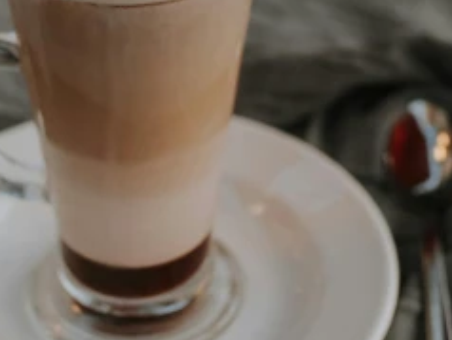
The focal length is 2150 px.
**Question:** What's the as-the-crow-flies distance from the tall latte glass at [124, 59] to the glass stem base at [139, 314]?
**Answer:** 8 cm

